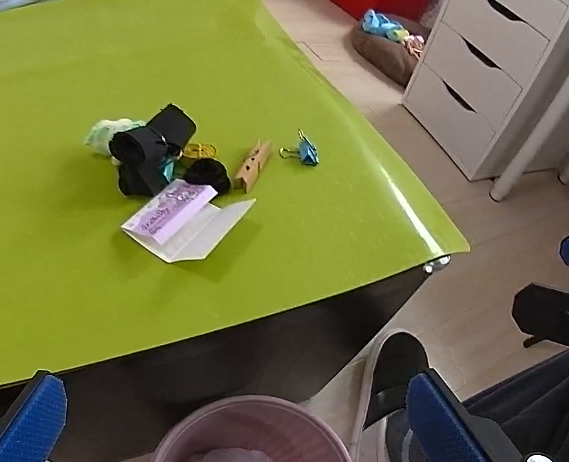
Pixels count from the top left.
**Question:** What depth does the camera see point (203, 273) at (cm)? Format: JSON
**Answer:** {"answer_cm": 28.2}

**Question:** does the camera sit more than 10 centimetres from point (264, 255)
Format: JSON
**Answer:** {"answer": true}

**Question:** Could you check which is nearer to the camera, point (471, 372) or point (195, 253)? Format: JSON
**Answer:** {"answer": "point (195, 253)"}

**Question:** nearer the camera? point (437, 45) or point (406, 268)
Format: JSON
**Answer:** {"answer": "point (406, 268)"}

**Question:** What's the distance from my viewpoint to point (57, 107) (cm)? Format: JSON
**Answer:** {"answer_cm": 35.9}

**Question:** Calculate the distance from point (195, 253) to point (471, 372). [cm] Format: JSON
**Answer:** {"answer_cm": 68.6}

